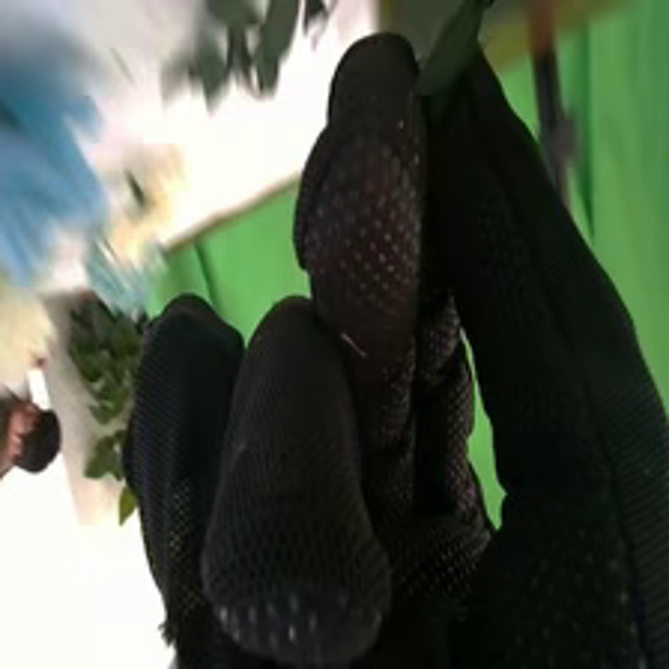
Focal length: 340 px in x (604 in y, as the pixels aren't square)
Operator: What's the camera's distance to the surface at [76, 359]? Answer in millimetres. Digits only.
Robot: 2460
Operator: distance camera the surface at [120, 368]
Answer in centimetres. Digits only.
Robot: 254.5
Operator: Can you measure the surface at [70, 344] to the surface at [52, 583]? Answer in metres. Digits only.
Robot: 0.976
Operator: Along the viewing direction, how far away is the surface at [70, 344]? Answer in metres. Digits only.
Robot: 2.446
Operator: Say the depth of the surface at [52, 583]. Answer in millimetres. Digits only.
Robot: 2415
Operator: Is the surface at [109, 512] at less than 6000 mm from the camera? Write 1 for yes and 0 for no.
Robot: 1
